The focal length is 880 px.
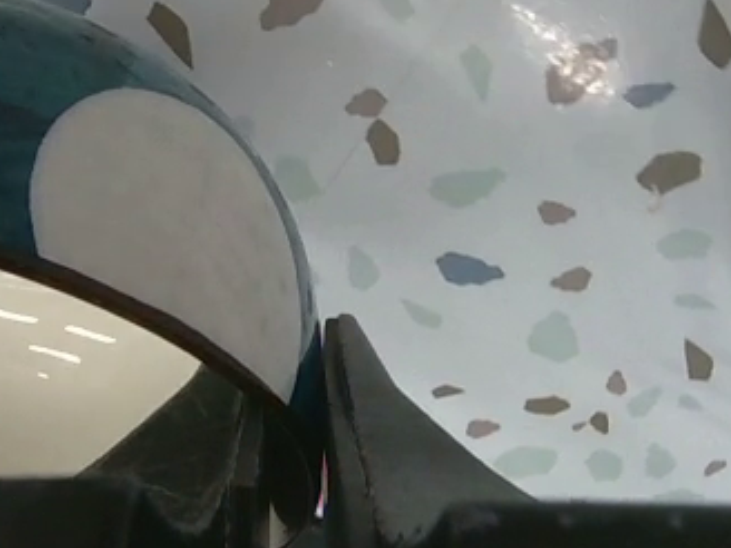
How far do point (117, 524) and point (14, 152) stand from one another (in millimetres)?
56

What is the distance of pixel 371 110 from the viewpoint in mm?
227

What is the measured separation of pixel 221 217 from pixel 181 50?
0.429 feet

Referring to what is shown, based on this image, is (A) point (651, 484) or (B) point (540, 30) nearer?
(B) point (540, 30)

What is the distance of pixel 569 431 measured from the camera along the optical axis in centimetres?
29.6

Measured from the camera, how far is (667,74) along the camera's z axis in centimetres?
21.7

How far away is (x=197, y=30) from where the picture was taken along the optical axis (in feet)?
0.704

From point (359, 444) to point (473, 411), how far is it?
0.209m

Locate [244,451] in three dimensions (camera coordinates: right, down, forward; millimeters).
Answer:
(-12, 17, 87)

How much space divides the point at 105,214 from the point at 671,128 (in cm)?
17.7

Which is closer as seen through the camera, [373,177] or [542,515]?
[542,515]

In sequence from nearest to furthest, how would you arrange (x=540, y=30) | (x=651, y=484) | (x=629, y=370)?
(x=540, y=30), (x=629, y=370), (x=651, y=484)

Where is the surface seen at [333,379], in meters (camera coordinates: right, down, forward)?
(-0.004, 0.013, 0.110)

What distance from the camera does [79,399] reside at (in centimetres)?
15.7

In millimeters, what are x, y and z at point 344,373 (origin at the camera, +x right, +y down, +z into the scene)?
(-3, 12, 111)

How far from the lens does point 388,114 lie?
22.7 centimetres

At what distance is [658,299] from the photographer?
26.1 cm

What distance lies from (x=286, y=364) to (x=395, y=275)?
6.18 inches

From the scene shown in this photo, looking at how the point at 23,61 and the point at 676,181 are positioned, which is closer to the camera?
the point at 23,61

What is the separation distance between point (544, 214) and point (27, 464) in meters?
0.149

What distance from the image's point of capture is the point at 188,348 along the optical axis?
0.088 metres

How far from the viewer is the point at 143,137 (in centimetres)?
9.6

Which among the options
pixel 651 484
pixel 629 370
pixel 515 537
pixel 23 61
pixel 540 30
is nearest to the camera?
pixel 515 537
